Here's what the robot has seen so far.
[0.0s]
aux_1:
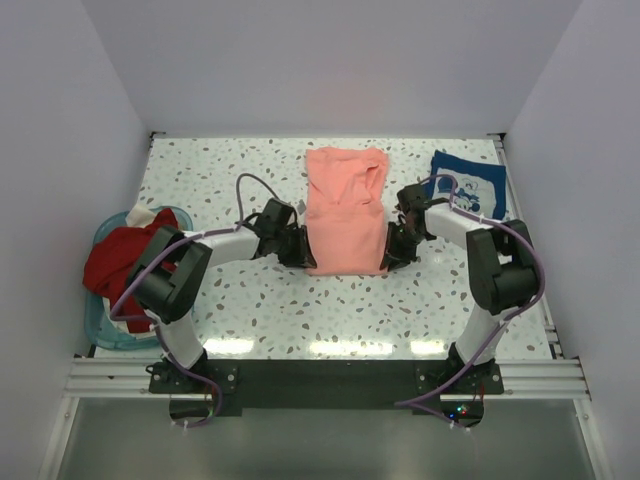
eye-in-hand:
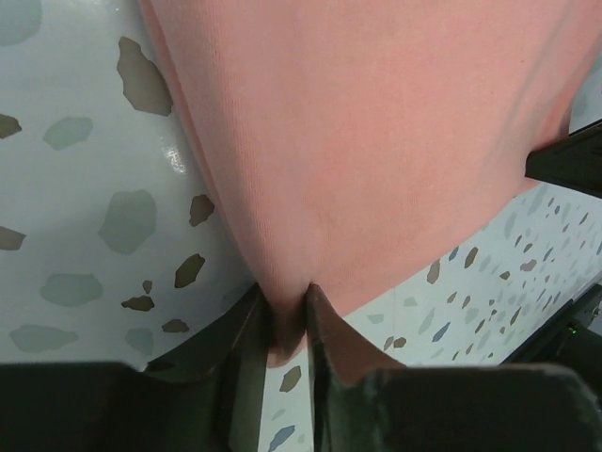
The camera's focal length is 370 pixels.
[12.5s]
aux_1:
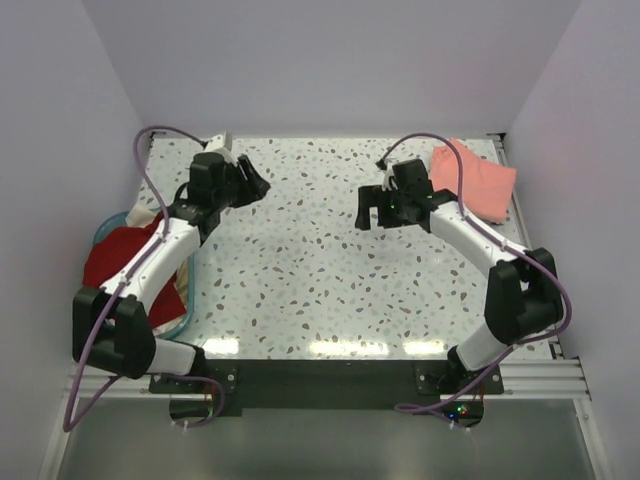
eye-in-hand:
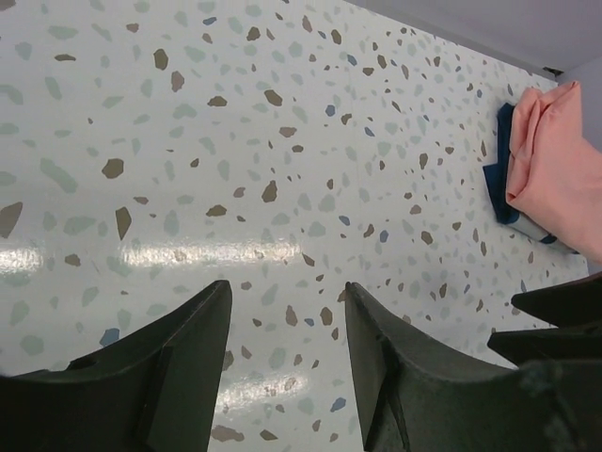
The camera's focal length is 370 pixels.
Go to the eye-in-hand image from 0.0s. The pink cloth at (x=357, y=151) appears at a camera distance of fifteen centimetres.
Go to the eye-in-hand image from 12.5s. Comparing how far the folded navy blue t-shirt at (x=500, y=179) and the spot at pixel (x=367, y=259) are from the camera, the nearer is the spot at pixel (x=367, y=259).
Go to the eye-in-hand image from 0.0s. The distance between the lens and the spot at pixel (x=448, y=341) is twenty-eight centimetres.
